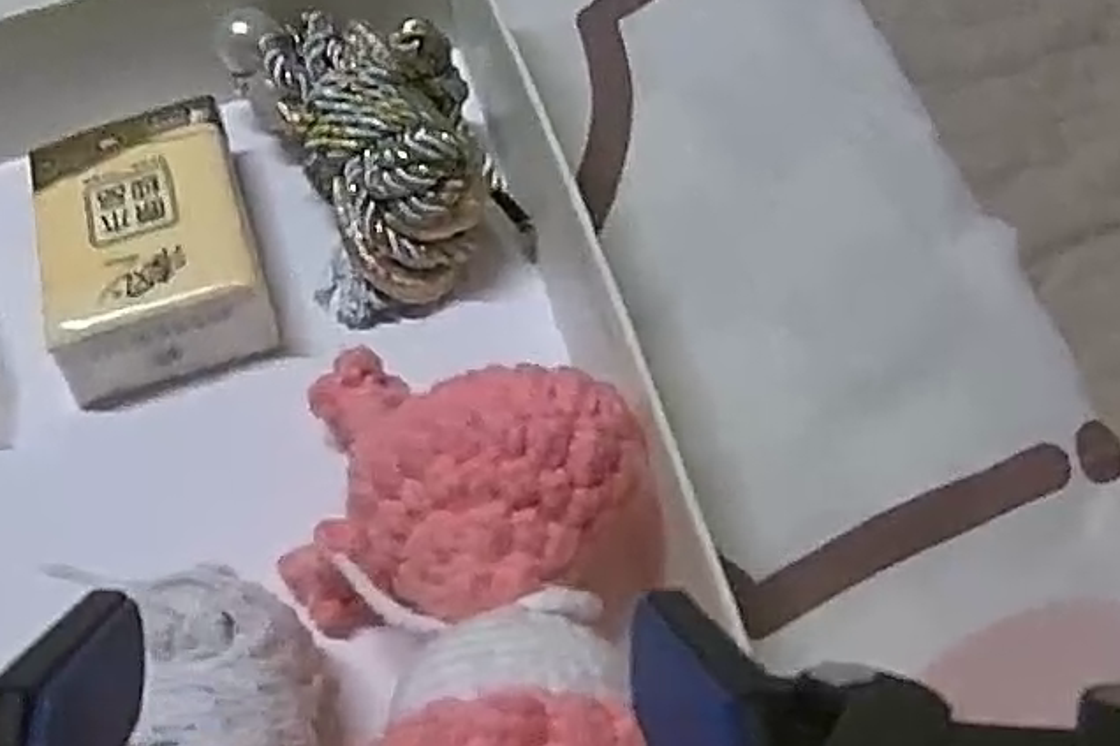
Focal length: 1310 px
the yellow box width across ... 2.1 inches
